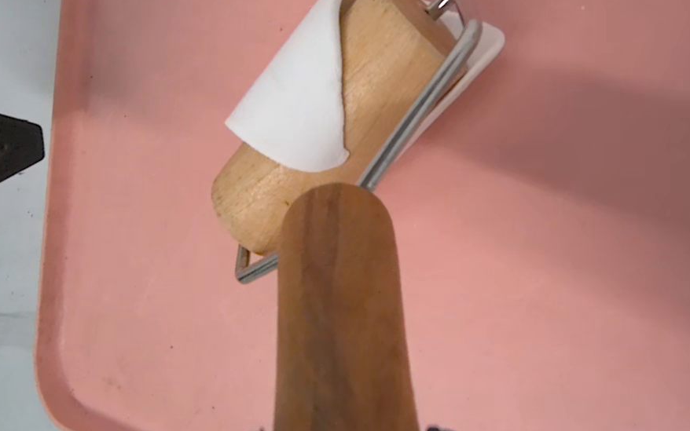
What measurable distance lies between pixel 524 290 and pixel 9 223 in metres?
0.320

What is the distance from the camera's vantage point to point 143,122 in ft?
0.897

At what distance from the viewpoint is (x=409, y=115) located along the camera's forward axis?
148 millimetres

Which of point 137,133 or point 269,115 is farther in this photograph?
point 137,133

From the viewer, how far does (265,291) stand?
0.232 metres

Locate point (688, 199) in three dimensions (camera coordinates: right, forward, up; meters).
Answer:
(0.100, 0.153, 0.005)

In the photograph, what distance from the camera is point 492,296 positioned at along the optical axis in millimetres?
182

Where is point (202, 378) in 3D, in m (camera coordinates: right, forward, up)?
(-0.066, 0.251, -0.068)

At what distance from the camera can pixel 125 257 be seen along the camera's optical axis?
281 millimetres

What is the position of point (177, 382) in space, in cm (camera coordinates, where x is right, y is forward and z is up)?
(-8.0, 25.9, -7.3)

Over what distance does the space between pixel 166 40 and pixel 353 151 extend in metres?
0.157

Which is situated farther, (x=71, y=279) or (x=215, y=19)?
(x=71, y=279)

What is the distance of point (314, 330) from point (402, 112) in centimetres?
8.0

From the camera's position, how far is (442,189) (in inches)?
7.50

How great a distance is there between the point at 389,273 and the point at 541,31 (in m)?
0.115

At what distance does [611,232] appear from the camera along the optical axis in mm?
163

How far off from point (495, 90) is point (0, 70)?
338 mm

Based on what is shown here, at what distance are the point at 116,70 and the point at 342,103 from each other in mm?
187

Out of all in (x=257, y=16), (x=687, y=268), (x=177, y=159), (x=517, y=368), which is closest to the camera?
(x=687, y=268)

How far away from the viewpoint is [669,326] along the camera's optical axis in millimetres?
156

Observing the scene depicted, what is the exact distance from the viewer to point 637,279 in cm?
16.0

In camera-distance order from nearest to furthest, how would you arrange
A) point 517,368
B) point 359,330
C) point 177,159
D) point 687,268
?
point 359,330, point 687,268, point 517,368, point 177,159

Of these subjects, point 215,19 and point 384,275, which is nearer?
point 384,275
